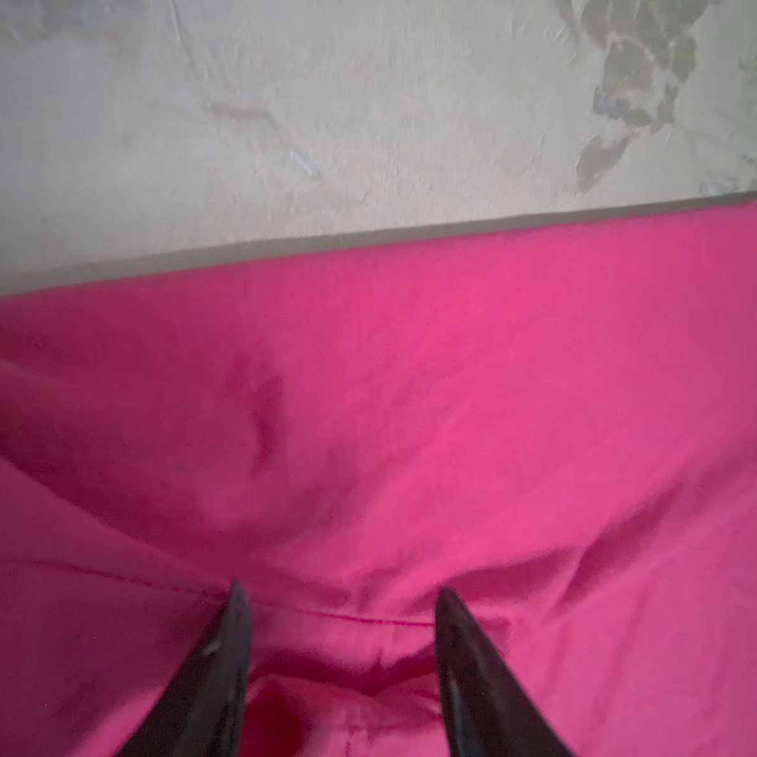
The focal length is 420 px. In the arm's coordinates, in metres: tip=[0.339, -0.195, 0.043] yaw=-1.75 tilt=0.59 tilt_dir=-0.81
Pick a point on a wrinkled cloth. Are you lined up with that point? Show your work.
Wrinkled cloth: at (611, 424)
Going straight down, the gripper lands at: (307, 564)
Offset right in the picture ~ 0.120 m
Offset up in the picture ~ 0.031 m
Picture right, in the arm's axes = (cos(yaw), sin(yaw)) = (cos(-1.75), sin(-1.75)) = (-0.178, -0.984)
Picture up, in the arm's axes = (-sin(yaw), cos(yaw)) = (0.984, -0.178)
Move = offset right * picture right + offset up * picture up = 0.120 * (-0.178, -0.984) + 0.031 * (0.984, -0.178) = (0.009, -0.124) m
New position = tip + move = (0.339, -0.195) + (0.009, -0.124) = (0.348, -0.319) m
Length of the move = sqrt(0.009**2 + (-0.124)**2) = 0.124 m
Lined up (within 0.02 m)? 0.124 >= 0.02, so no
